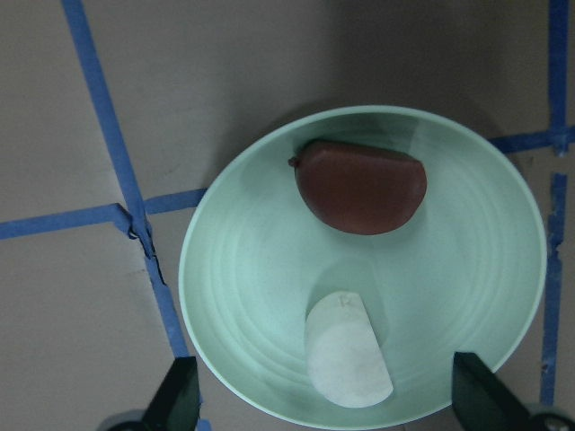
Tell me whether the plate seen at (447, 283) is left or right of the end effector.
right
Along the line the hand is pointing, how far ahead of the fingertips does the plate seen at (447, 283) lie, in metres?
0.093
